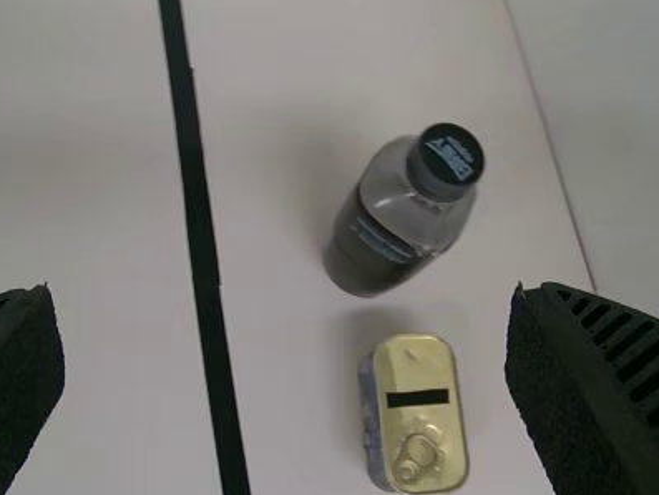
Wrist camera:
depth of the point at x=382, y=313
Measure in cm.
Approximately 48.0 centimetres.
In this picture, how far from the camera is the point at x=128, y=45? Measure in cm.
Looks like 50.7 centimetres.
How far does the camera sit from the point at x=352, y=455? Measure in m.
That's 0.438 metres.
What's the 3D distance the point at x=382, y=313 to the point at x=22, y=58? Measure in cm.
32.5 centimetres
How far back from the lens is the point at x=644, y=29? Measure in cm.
Around 46.8 centimetres.
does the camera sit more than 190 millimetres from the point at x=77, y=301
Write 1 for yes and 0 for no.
1
